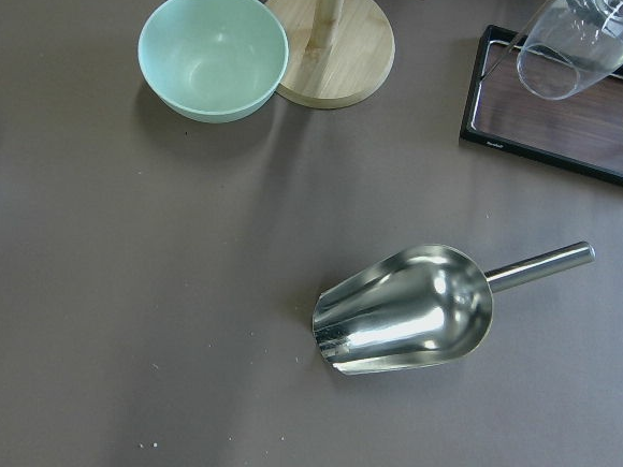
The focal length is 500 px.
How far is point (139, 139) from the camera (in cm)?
47.6
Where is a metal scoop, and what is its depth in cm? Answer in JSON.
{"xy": [417, 310], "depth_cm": 41.9}
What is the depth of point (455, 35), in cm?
53.7
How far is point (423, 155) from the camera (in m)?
0.49
